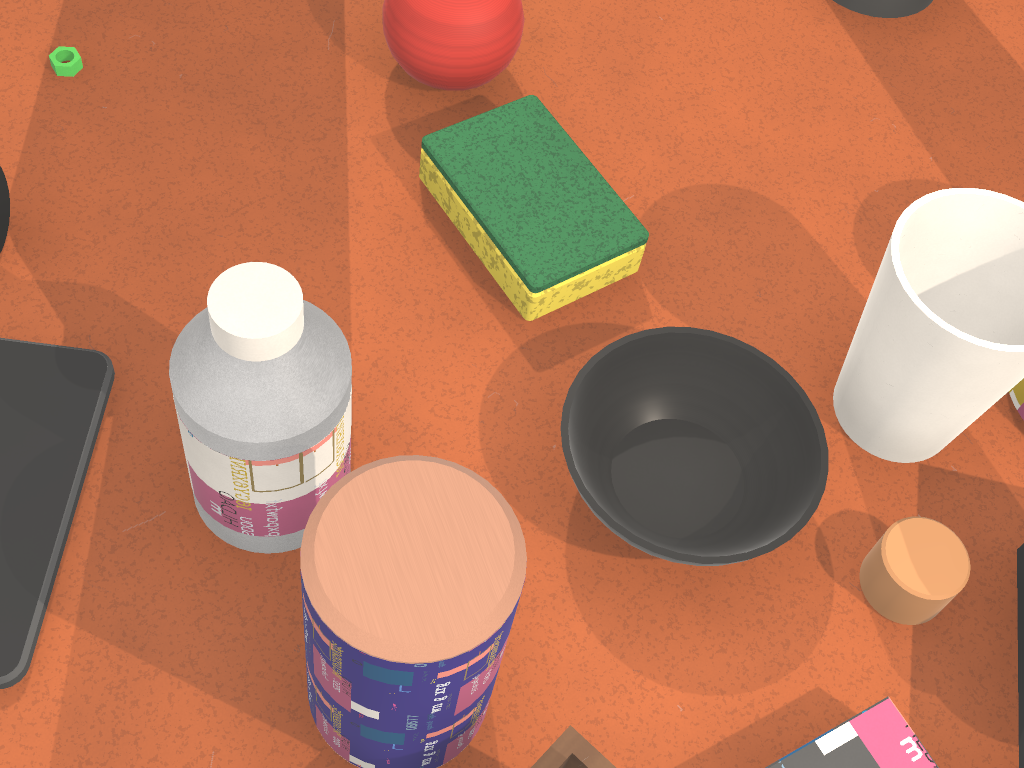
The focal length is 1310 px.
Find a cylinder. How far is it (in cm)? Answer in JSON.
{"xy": [914, 570], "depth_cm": 50.1}
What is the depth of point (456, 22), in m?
0.596
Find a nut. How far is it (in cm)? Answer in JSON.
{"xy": [66, 56], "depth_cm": 62.6}
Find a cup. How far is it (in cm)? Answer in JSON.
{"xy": [921, 357], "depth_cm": 48.9}
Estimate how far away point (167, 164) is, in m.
0.601
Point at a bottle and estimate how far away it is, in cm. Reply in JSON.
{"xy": [262, 407], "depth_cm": 42.8}
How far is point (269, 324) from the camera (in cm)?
41.2
